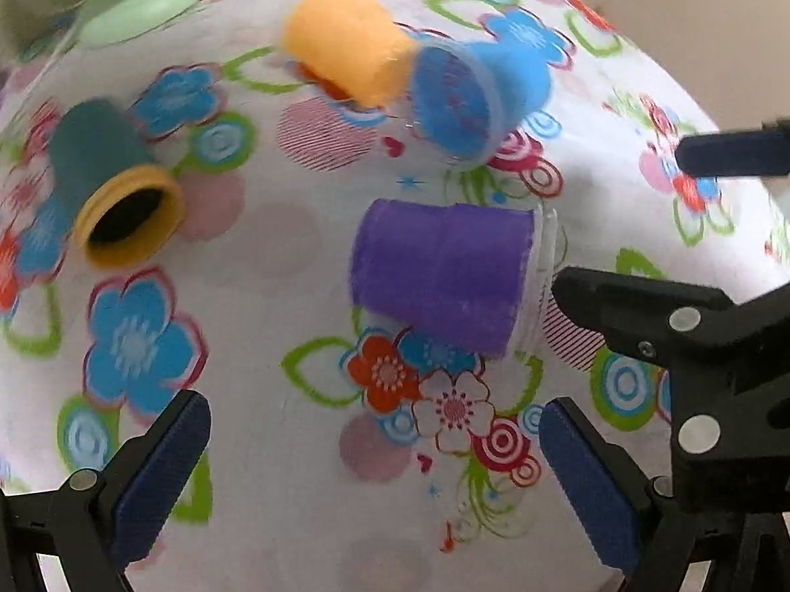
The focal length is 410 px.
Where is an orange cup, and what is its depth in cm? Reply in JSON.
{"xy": [349, 42], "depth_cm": 21.1}
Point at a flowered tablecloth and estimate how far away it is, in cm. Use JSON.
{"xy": [262, 480], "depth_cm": 18.4}
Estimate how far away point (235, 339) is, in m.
0.206
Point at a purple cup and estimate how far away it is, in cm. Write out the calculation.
Location: (445, 278)
Endpoints: (352, 253), (524, 287)
Size in the image = sqrt((524 - 352)^2 + (287 - 253)^2) = 175 px
True size ≈ 7.3 cm
Distance = focal length * true size / size in the image = 410 * 7.3 / 175 = 17.1 cm
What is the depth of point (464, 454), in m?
0.190
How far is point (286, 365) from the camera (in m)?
0.203
